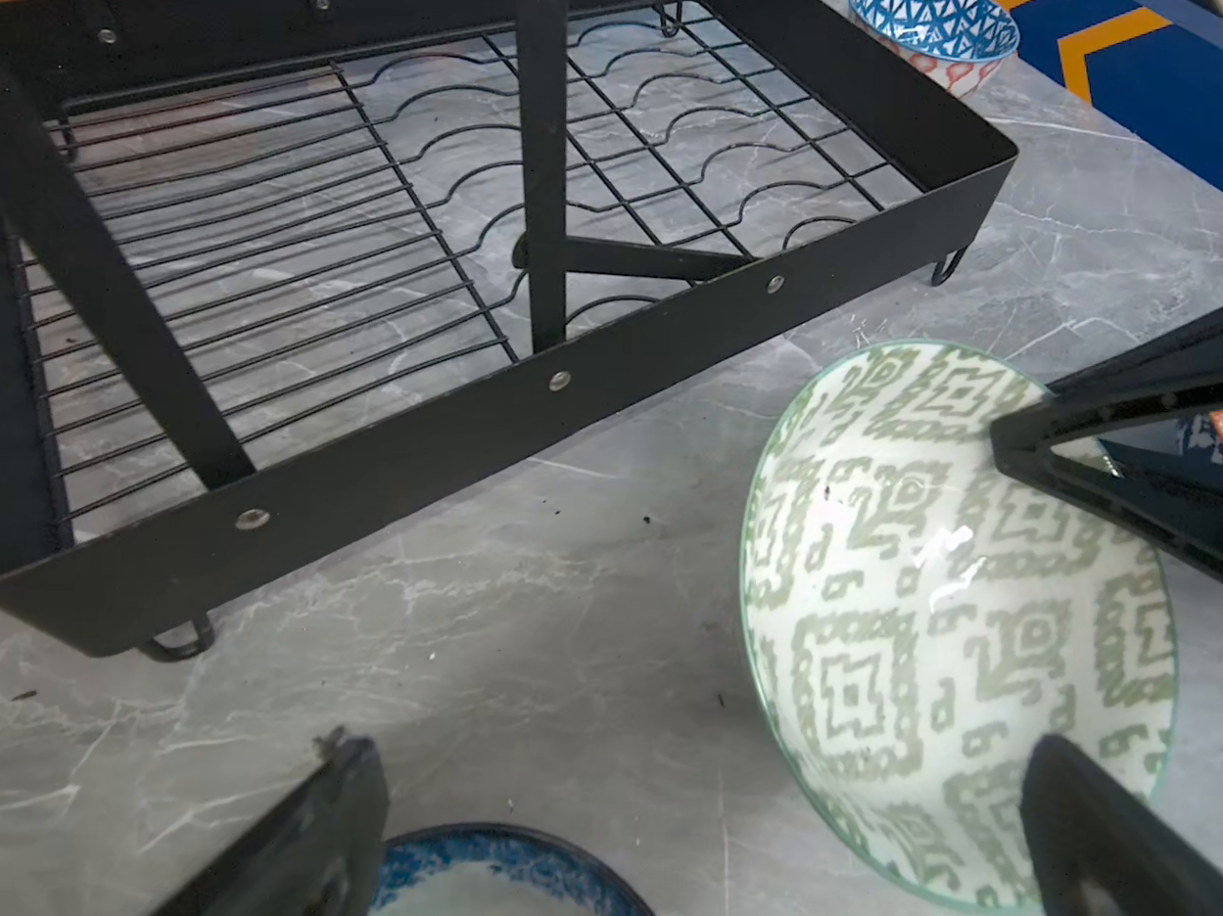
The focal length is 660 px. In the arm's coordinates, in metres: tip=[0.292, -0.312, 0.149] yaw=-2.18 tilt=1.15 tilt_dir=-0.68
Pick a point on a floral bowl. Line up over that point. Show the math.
Floral bowl: pixel (500, 914)
Going straight down, the gripper lands at: (637, 880)
Error right in the image: about -0.036 m
Error up in the image: about -0.008 m
Image right, in the arm's axes = (cos(yaw), sin(yaw)) = (cos(-2.18), sin(-2.18)) = (-0.572, -0.820)
Image up, in the arm's axes = (-sin(yaw), cos(yaw)) = (0.820, -0.572)
Move = error right * image right + error up * image up = -0.036 * (-0.572, -0.820) + (-0.008) * (0.820, -0.572) = (0.014, 0.034) m
Goal = tip + move = (0.292, -0.312) + (0.014, 0.034) = (0.306, -0.278) m
Distance to move = sqrt(0.014^2 + 0.034^2) = 0.037 m
Already lined up (within 0.02 m)? 0.037 >= 0.02, so no
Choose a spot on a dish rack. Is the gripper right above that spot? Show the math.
Dish rack: pixel (351, 221)
Going straight down, the gripper lands at: (637, 880)
Error right in the image: about -0.157 m
Error up in the image: about 0.253 m
Image right, in the arm's axes = (cos(yaw), sin(yaw)) = (cos(-2.18), sin(-2.18)) = (-0.572, -0.820)
Image up, in the arm's axes = (-sin(yaw), cos(yaw)) = (0.820, -0.572)
Move = error right * image right + error up * image up = -0.157 * (-0.572, -0.820) + 0.253 * (0.820, -0.572) = (0.297, -0.016) m
Goal = tip + move = (0.292, -0.312) + (0.297, -0.016) = (0.589, -0.328) m
Distance to move = sqrt(0.297^2 + (-0.016)^2) = 0.297 m
Lined up (within 0.02 m)? 0.297 >= 0.02, so no
